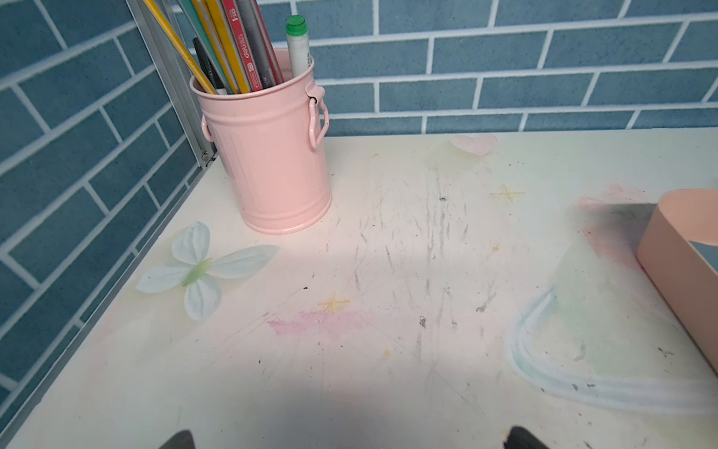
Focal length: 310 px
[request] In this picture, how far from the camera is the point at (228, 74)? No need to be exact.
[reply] Close to 9in.
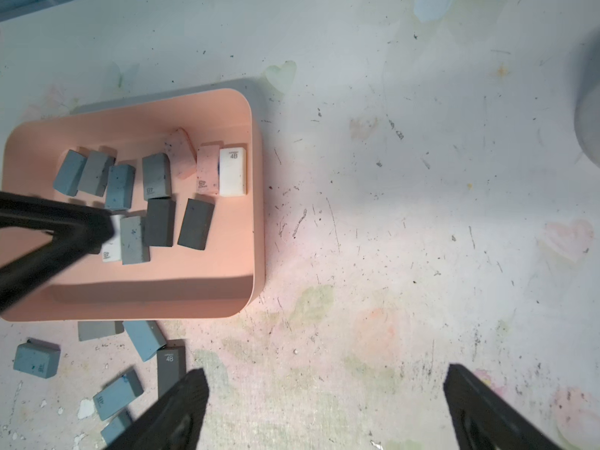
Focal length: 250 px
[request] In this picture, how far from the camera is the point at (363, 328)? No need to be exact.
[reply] Close to 9in.
